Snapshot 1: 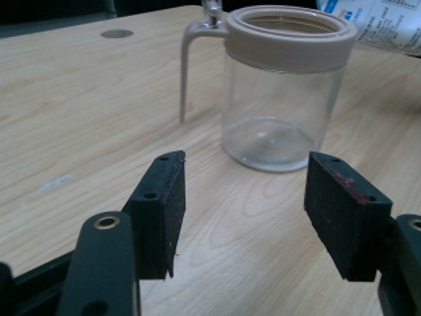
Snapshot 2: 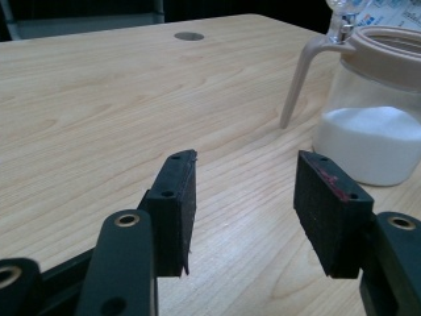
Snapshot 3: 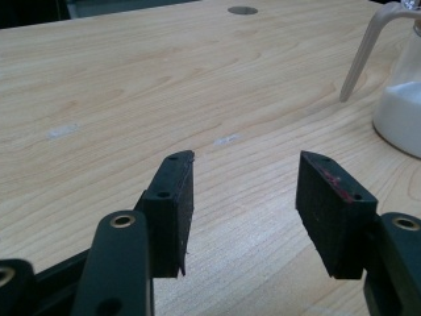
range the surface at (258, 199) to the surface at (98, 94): 18.1 centimeters
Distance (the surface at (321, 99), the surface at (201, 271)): 19.5 centimeters
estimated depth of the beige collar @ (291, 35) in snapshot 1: 14.7 centimeters
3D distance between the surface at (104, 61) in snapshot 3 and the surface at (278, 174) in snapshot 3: 23.6 centimeters
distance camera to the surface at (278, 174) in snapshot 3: 18.8 centimeters
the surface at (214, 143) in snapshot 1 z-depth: 23.1 centimeters
